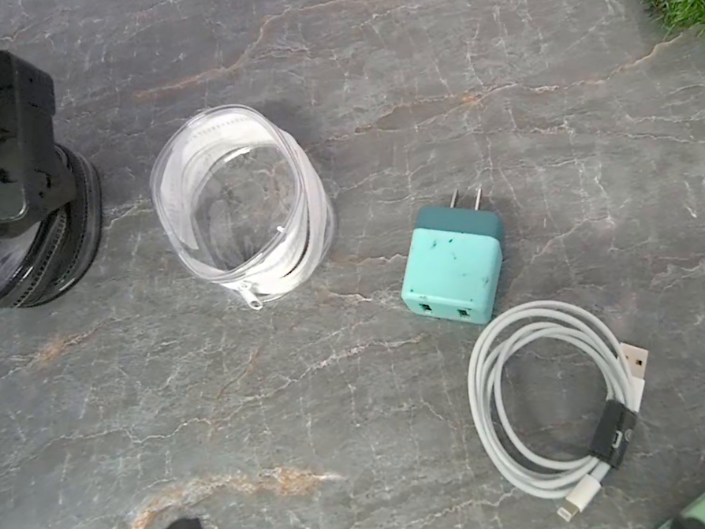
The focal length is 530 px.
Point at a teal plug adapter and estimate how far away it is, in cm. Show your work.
Location: (455, 240)
Edge pixels: (444, 318), (463, 208)
Size in pixels = √((463 - 444)² + (318 - 208)²) = 112 px
Physical size ≈ 4.9 cm
Depth = focal length · physical size / size in pixels = 530 · 4.9 / 112 = 23.2 cm
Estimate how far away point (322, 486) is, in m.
0.239
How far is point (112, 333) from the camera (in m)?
0.295
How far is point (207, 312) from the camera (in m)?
0.289
